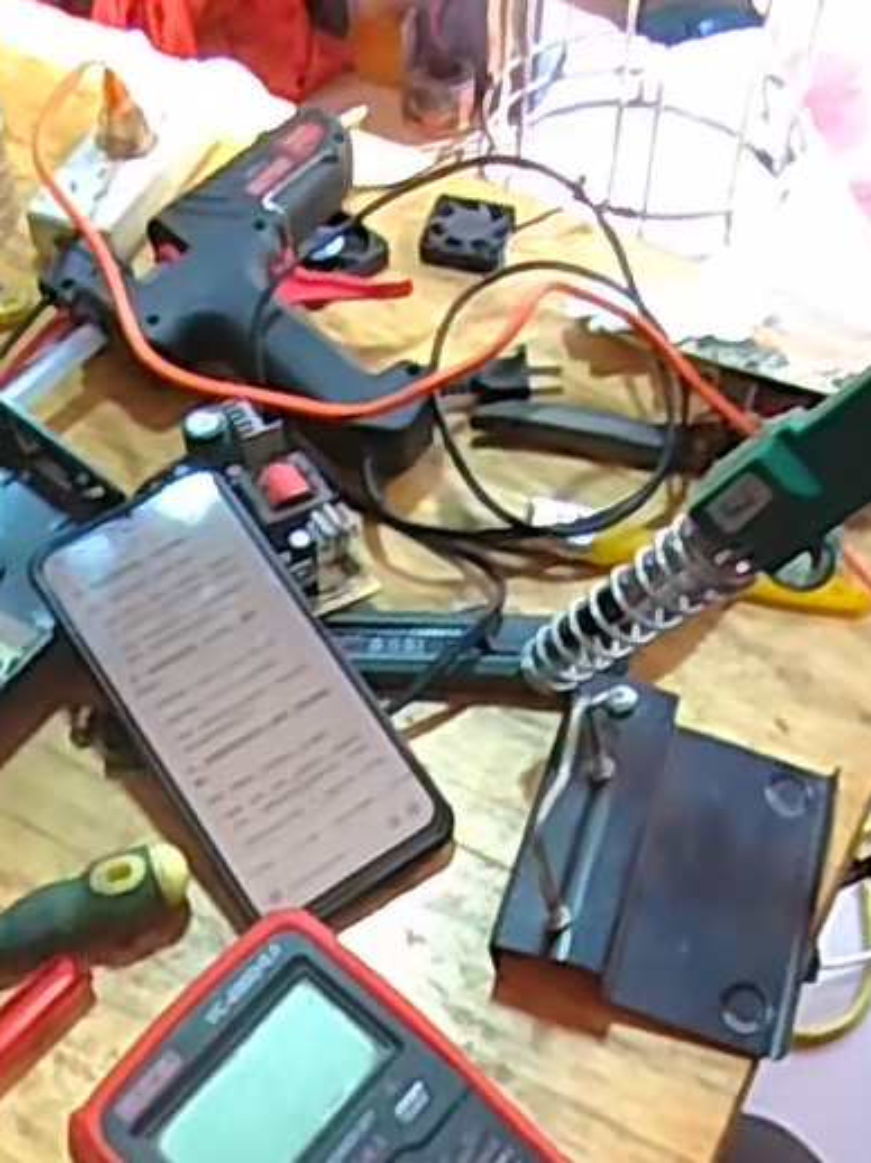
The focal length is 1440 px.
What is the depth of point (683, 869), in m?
0.467
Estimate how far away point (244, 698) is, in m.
0.494
